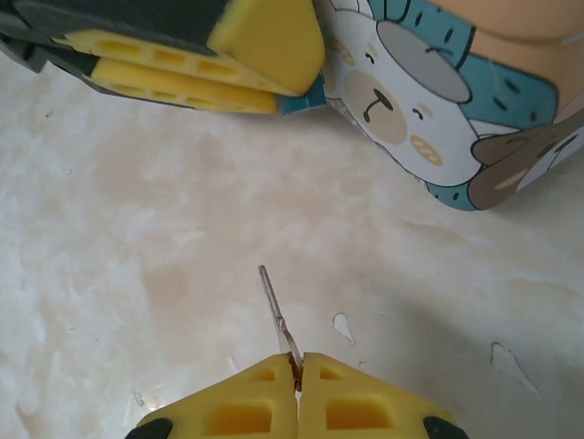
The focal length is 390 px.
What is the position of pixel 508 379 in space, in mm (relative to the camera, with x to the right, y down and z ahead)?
(65, 48, 116)

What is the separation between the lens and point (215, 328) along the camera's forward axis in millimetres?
153

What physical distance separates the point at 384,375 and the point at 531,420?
0.043 m

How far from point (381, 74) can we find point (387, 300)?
75mm

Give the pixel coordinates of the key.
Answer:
(275, 305)

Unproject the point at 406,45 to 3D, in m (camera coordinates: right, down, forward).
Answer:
(0.026, -0.039, 0.088)

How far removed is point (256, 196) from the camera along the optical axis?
173mm

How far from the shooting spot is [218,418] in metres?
0.070

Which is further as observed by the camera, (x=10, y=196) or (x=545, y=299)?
(x=10, y=196)

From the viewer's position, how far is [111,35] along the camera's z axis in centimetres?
8.5

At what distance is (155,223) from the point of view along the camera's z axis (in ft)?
0.606

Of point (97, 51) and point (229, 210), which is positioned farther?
point (229, 210)

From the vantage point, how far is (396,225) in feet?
0.483

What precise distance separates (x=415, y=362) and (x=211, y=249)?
0.093m

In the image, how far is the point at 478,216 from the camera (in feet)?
0.457

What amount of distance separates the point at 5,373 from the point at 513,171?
0.220 metres

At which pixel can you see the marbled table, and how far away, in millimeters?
(122, 235), 188 millimeters

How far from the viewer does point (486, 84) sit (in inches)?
3.08

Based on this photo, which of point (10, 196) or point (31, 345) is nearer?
point (31, 345)
